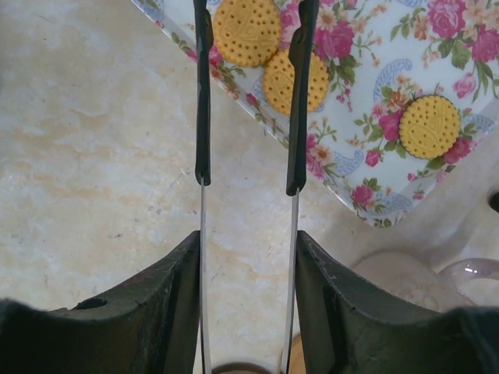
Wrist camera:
1. Estimate how much forward motion is left before the fingertips draw level with the rose-patterned tray at pixel <471, 51>.
16.7 cm
2. Should the hand be moved left or right to match up with the tall lilac mug at pixel <391, 269>?
right
3. Distance from the jaw tips to the tall lilac mug at pixel <391, 269> along the approach axis?
3.8 cm
